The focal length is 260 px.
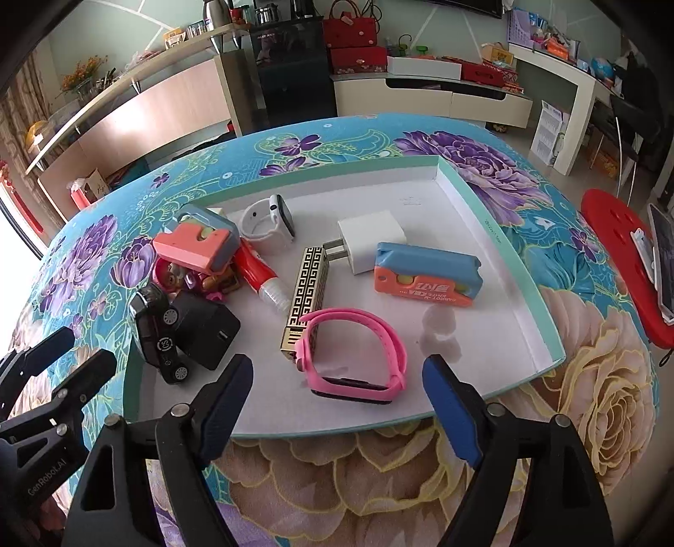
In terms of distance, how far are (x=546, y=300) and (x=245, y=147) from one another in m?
0.432

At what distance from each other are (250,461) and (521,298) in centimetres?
21.2

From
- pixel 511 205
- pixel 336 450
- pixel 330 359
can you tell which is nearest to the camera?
pixel 336 450

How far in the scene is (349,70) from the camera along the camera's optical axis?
3.295 ft

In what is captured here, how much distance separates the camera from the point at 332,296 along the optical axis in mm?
184

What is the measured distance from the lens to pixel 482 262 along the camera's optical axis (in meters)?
0.186

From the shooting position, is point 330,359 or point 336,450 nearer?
point 336,450

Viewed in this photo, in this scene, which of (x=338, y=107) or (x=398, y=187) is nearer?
(x=398, y=187)

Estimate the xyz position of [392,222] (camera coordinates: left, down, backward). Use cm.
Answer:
(-4.1, -4.9, -18.2)

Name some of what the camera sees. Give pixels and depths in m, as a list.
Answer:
- pink watch [352, 356]: 0.158 m
- black toy car [158, 337]: 0.129 m
- coral-and-blue case [196, 244]: 0.161 m
- tray [521, 289]: 0.150 m

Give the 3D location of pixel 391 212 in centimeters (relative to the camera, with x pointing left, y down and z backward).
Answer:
(-5.2, -7.1, -22.8)

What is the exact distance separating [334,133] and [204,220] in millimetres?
259

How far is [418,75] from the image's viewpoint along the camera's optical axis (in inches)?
37.37

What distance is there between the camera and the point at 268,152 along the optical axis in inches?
12.80

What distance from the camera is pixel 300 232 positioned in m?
0.225

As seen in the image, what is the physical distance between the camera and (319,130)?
343 millimetres

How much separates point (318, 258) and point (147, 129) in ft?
5.360

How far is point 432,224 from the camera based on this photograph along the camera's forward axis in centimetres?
21.5
